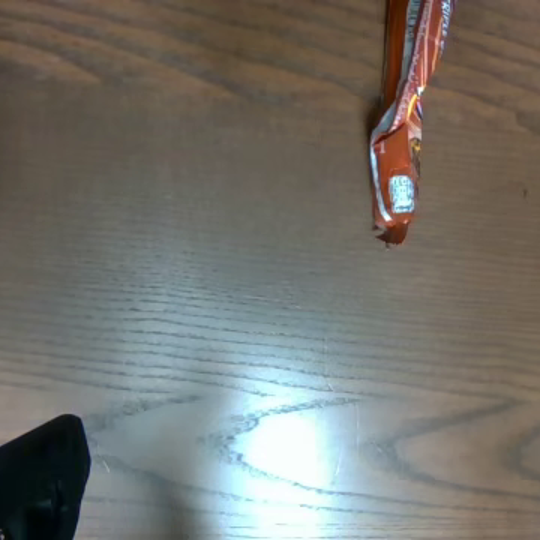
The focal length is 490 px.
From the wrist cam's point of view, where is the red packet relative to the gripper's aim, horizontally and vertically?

Right 5.1cm and up 7.1cm.

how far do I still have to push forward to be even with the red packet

21.0cm.

